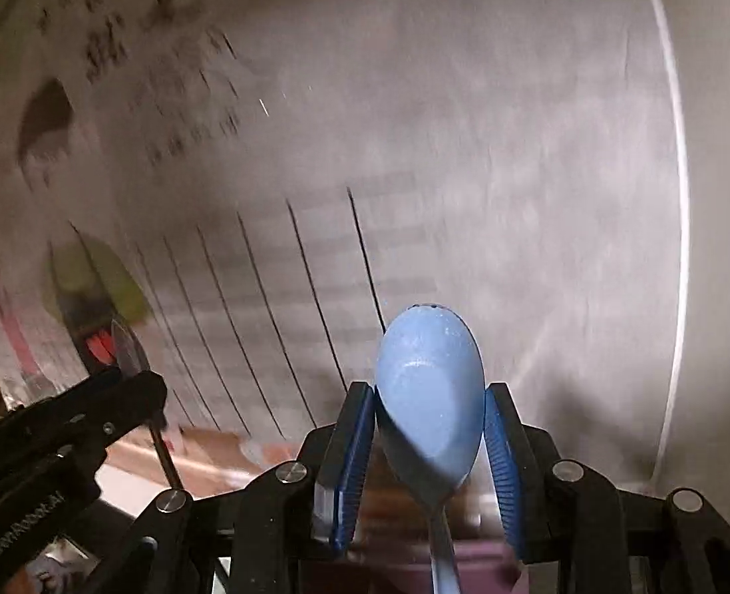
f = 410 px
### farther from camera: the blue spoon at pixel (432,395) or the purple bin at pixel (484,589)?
The purple bin

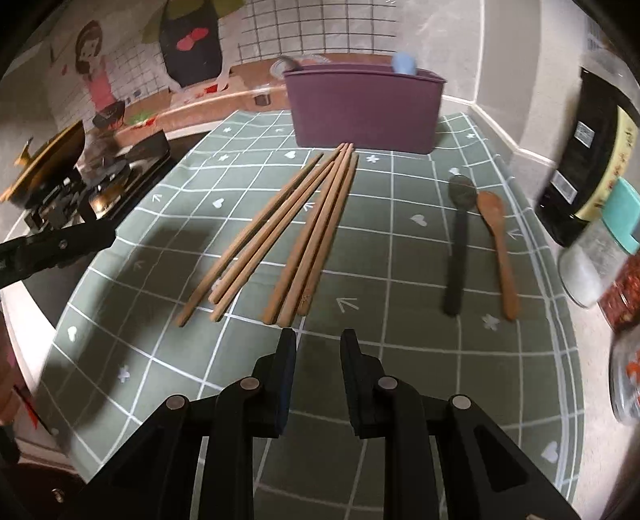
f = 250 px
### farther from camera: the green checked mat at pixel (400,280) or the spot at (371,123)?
The spot at (371,123)

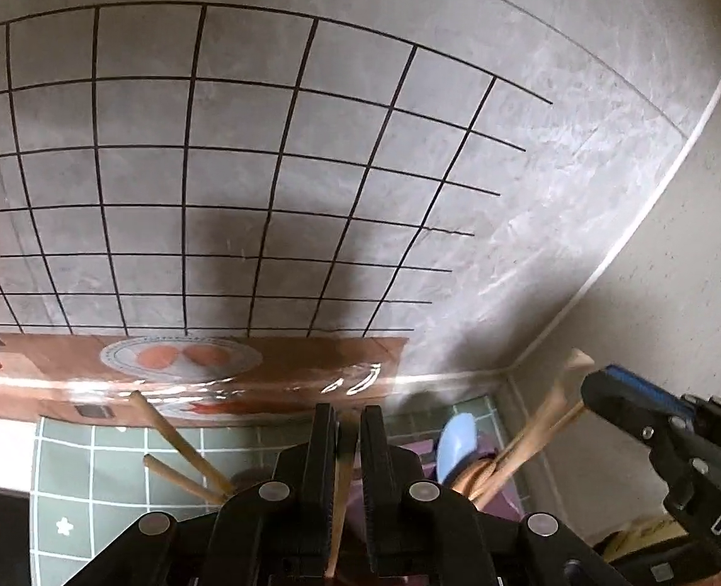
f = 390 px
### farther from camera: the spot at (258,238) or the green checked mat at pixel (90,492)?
The green checked mat at pixel (90,492)

